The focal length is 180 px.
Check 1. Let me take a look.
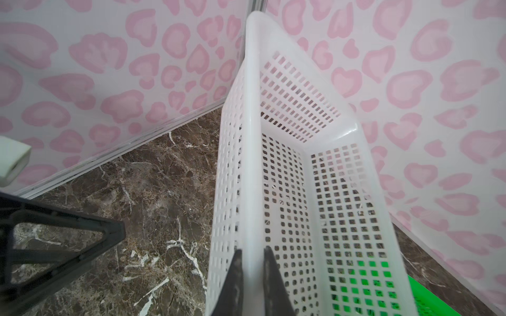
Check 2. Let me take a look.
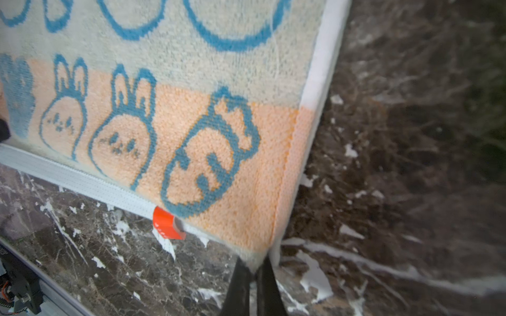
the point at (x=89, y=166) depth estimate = 117 millimetres
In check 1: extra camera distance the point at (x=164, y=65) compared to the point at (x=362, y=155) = 175 millimetres
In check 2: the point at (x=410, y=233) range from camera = 73 millimetres
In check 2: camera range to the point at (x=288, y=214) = 88 millimetres
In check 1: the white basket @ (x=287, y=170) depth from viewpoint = 263 millimetres
